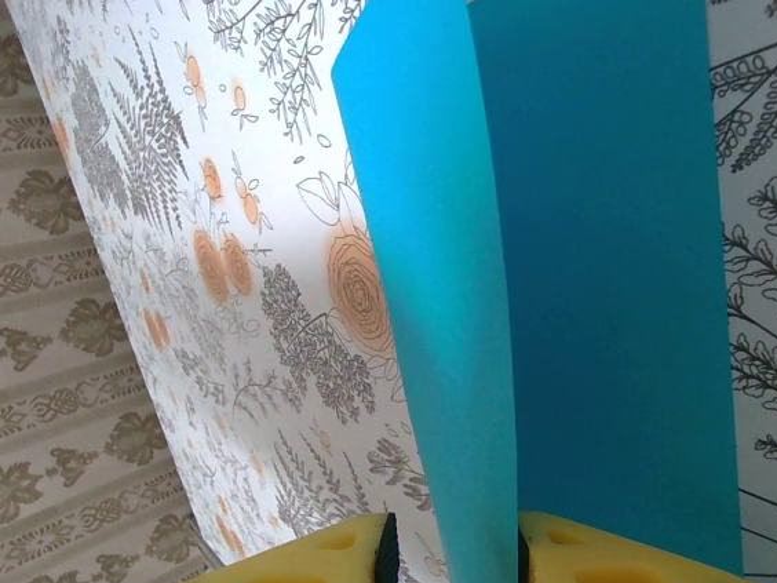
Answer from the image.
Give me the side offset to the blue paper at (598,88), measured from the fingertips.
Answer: Should be 24 mm to the right.
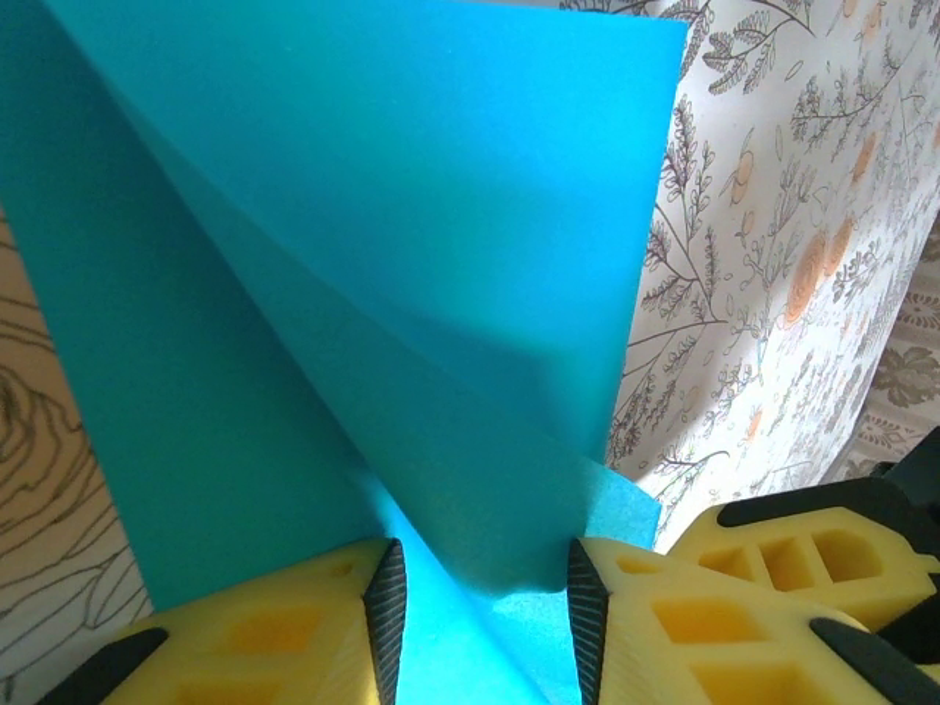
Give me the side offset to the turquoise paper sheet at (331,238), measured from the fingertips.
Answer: Should be 19 mm to the left.
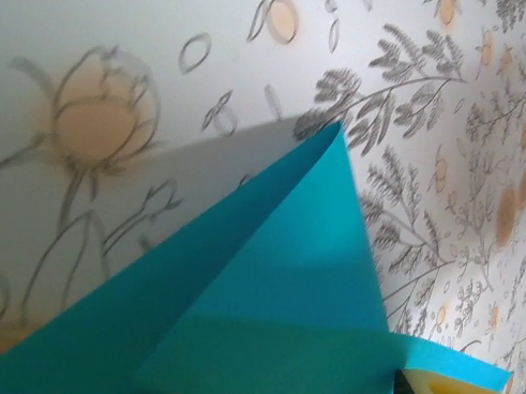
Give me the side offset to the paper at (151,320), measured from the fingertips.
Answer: Should be 33 mm to the left.
